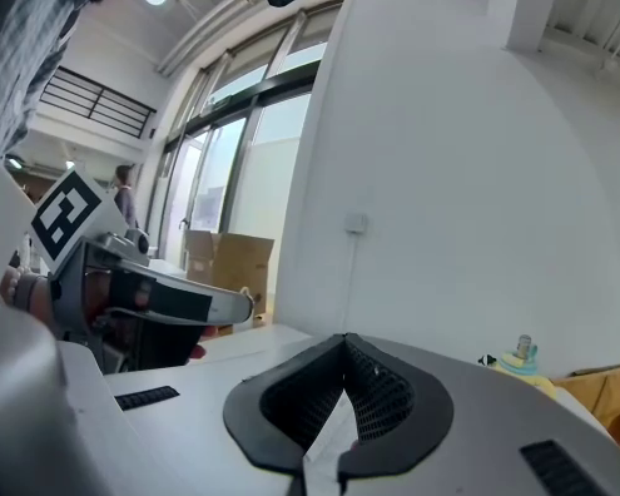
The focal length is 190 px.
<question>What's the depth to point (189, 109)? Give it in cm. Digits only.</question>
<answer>329.5</answer>
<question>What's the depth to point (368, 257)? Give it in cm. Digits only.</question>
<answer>76.6</answer>
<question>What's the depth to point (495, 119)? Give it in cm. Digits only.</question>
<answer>49.0</answer>
